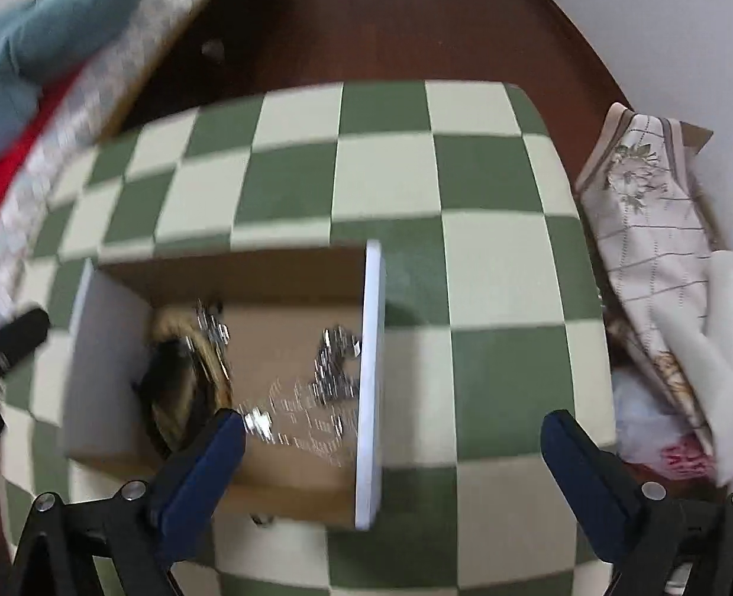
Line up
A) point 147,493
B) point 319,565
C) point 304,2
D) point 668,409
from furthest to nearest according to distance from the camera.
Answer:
1. point 304,2
2. point 668,409
3. point 319,565
4. point 147,493

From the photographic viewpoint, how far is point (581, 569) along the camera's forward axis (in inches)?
5.90

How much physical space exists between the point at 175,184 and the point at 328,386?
0.23 meters

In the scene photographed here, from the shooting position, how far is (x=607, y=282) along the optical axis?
0.52 metres

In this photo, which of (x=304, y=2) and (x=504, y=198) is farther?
(x=304, y=2)

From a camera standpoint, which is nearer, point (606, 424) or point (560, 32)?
point (606, 424)

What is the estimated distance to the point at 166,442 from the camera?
0.19 metres

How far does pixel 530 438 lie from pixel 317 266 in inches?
6.05

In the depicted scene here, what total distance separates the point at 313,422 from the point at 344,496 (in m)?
0.05

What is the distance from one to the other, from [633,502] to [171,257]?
21.2cm

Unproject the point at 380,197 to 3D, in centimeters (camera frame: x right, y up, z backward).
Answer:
(0.9, 7.1, -25.1)

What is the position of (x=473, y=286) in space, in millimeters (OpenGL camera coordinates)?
(67, 8, -222)

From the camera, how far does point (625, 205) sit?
45.6 centimetres

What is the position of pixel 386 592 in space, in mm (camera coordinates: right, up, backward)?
(8, -172, -162)

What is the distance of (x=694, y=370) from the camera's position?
34.3 centimetres

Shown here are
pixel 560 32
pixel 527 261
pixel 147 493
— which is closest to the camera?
pixel 147 493

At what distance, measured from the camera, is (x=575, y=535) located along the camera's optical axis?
160 millimetres

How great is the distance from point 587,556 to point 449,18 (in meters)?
1.53

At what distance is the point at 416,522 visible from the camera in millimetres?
177

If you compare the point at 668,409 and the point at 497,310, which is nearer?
the point at 497,310

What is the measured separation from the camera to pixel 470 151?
0.849 feet

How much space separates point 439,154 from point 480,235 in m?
0.08

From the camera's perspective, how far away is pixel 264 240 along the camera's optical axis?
249 mm
